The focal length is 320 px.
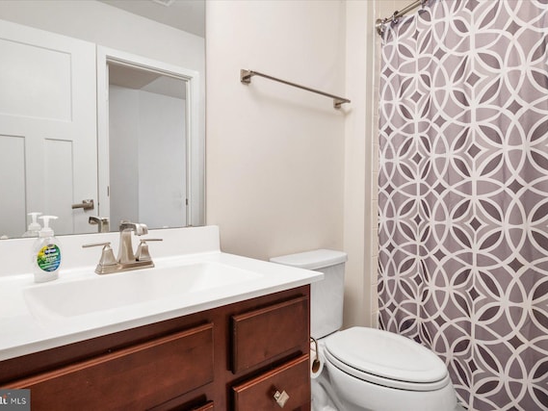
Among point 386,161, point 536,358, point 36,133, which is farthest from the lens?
point 386,161

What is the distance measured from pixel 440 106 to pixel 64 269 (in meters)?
1.53

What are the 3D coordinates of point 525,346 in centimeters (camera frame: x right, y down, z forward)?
(90, 50, 114)

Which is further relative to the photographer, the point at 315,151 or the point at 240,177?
the point at 315,151

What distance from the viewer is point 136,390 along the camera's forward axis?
1.83 feet

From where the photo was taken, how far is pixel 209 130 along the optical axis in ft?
4.13

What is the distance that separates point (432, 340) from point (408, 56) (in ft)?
4.35

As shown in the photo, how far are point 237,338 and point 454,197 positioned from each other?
3.58 feet

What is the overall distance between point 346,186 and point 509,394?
1.11m

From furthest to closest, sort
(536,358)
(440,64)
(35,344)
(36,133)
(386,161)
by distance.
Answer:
(386,161) → (440,64) → (536,358) → (36,133) → (35,344)

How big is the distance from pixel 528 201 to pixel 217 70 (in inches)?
48.9

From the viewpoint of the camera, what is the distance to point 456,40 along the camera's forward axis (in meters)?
1.32

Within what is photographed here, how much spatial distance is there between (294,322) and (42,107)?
0.94 m

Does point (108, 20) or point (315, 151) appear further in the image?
point (315, 151)

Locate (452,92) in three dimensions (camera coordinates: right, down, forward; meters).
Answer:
(0.74, -0.47, 1.33)

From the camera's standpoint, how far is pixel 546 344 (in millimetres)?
1103

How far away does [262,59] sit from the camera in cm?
141

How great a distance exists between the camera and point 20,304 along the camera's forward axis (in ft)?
2.19

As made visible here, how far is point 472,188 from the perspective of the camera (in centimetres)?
127

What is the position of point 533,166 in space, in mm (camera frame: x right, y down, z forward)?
(899, -137, 1113)

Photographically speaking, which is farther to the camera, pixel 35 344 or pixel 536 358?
pixel 536 358

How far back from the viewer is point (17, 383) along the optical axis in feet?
1.49

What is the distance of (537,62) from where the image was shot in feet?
3.62
